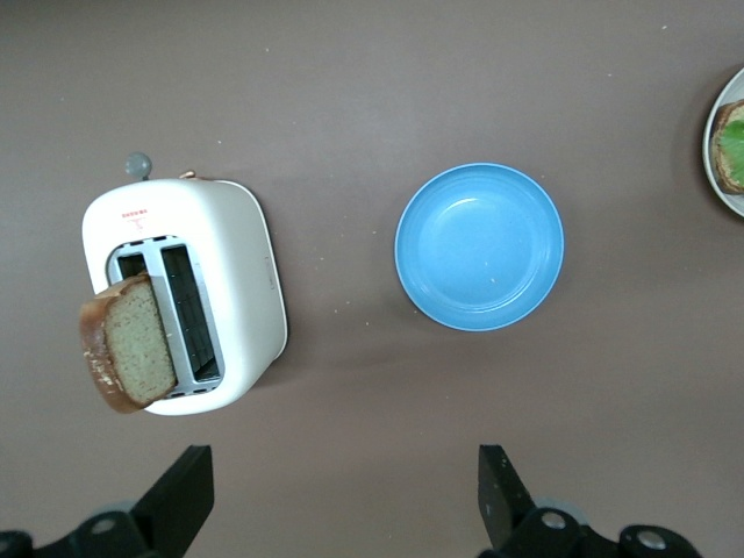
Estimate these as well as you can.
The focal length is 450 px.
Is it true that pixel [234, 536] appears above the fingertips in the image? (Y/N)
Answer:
N
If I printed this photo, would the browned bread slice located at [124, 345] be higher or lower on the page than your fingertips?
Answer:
Higher
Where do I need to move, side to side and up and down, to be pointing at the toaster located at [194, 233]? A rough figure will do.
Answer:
Left 151 millimeters, up 86 millimeters
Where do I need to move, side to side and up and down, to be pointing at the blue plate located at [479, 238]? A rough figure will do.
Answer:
Right 135 millimeters, up 83 millimeters
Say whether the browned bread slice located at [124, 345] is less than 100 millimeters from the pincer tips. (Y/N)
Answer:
N
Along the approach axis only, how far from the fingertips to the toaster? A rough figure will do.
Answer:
~242 millimeters
